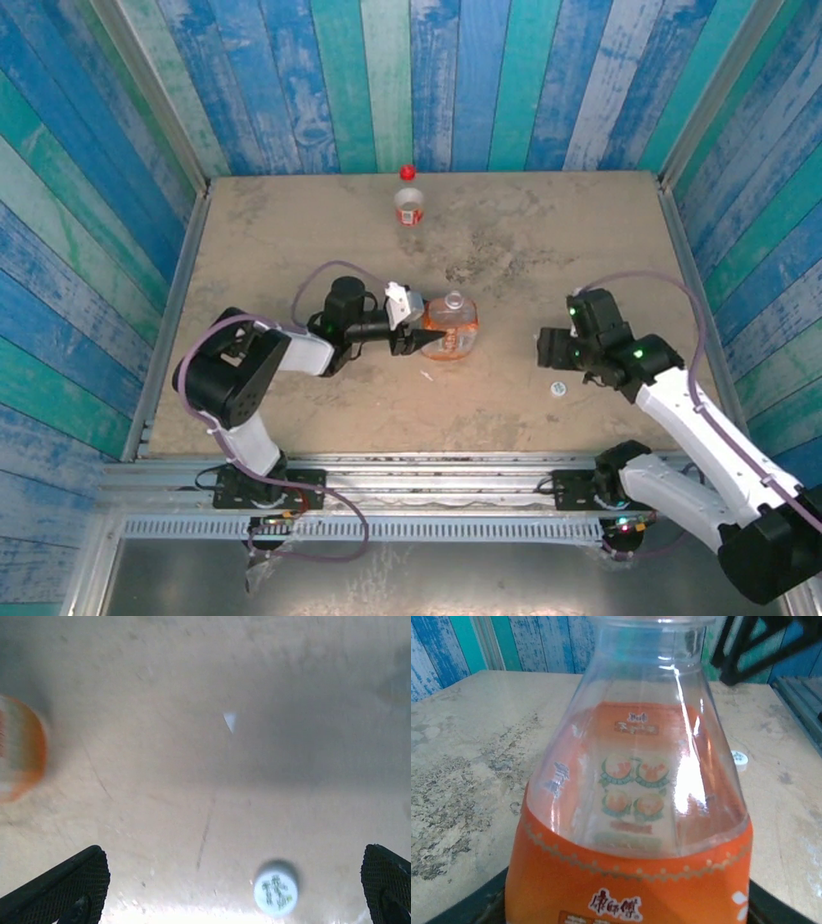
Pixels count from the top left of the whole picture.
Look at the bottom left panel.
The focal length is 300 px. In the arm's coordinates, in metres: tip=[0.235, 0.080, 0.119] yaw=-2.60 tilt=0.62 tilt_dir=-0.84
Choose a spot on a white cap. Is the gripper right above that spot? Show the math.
White cap: at (275, 889)
Where the gripper would land: (257, 826)
Error right in the picture ~ 0.011 m
Error up in the picture ~ -0.039 m
Picture right, in the arm's axes = (cos(yaw), sin(yaw)) = (cos(-2.60), sin(-2.60)) = (-0.857, -0.516)
Picture up, in the arm's axes = (-sin(yaw), cos(yaw)) = (0.516, -0.857)
Move = error right * picture right + error up * picture up = 0.011 * (-0.857, -0.516) + (-0.039) * (0.516, -0.857) = (-0.030, 0.028) m
Target = tip + move = (0.235, 0.080) + (-0.030, 0.028) = (0.205, 0.108) m
Length of the move = sqrt((-0.030)**2 + 0.028**2) = 0.041 m
Lined up (within 0.02 m)? 0.041 >= 0.02, so no
